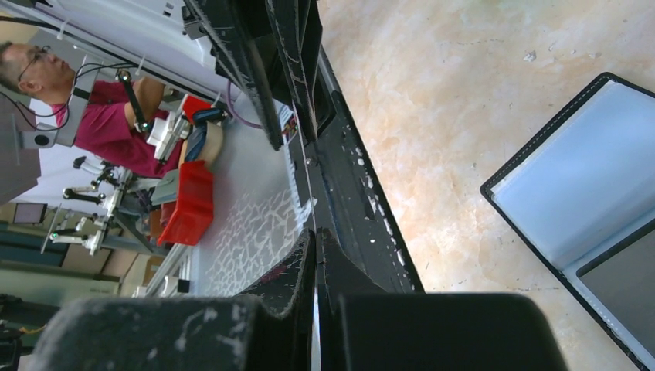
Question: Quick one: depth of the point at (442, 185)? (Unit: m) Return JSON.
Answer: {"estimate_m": 0.280}

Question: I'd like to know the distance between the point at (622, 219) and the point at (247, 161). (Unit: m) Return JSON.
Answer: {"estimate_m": 0.565}

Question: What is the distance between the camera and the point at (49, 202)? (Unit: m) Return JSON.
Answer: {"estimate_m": 2.885}

